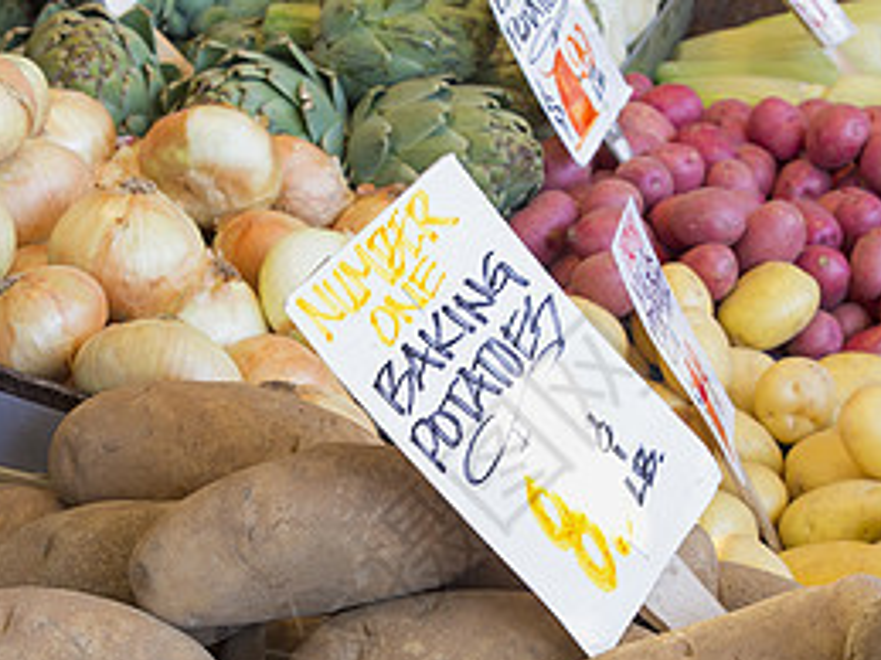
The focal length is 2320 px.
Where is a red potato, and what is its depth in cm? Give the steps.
Pixel: (702, 216)
Endpoints: (651, 222), (760, 202)
Apparent size = √((760 - 651)² + (222 - 202)²) = 111 px
True size ≈ 6.7 cm
Depth = focal length × true size / apparent size = 2320 × 6.7 / 111 = 140.0 cm
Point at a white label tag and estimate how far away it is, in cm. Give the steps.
Pixel: (508, 403)
Endpoints: (369, 226), (654, 580)
Apparent size = √((654 - 369)² + (580 - 226)²) = 454 px
True size ≈ 16.4 cm
Depth = focal length × true size / apparent size = 2320 × 16.4 / 454 = 83.8 cm
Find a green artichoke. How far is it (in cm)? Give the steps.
Pixel: (440, 134)
Endpoints: (352, 120), (542, 158)
Apparent size = √((542 - 352)² + (158 - 120)²) = 194 px
True size ≈ 11.8 cm
Depth = focal length × true size / apparent size = 2320 × 11.8 / 194 = 141.1 cm
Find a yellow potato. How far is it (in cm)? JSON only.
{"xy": [838, 512], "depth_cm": 117.3}
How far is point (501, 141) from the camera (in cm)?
140.4
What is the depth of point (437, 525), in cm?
84.2
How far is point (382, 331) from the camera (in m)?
0.816
